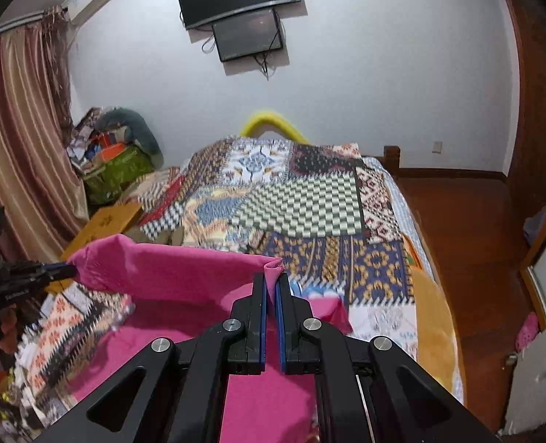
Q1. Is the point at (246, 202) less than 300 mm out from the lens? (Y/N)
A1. N

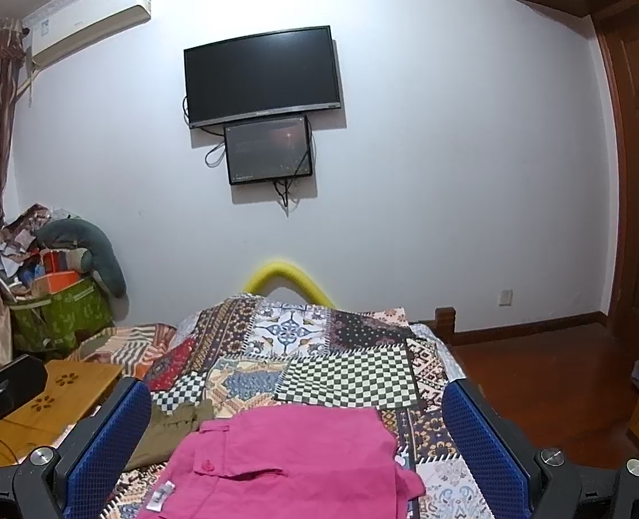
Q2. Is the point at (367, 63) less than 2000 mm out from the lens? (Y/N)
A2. Y

